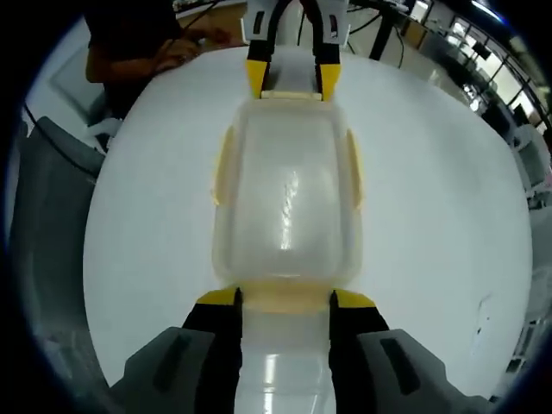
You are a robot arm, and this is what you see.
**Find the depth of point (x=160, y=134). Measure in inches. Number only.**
6.9

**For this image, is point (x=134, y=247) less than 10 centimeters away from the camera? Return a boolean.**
False

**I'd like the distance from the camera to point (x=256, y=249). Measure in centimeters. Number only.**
13.3

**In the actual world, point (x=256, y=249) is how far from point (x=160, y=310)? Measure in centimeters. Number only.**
11.3

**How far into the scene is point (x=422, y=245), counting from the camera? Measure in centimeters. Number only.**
14.2

